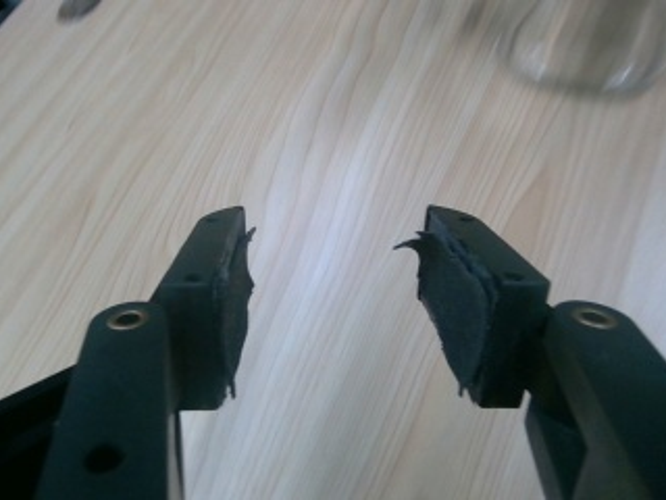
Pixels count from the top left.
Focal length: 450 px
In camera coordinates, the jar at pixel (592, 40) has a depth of 22.9 cm.
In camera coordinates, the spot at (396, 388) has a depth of 17.7 cm.
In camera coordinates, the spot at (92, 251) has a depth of 24.7 cm.
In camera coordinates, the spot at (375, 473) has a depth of 16.6 cm.
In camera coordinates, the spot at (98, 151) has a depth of 28.5 cm.
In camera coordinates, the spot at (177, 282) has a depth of 7.8 cm.
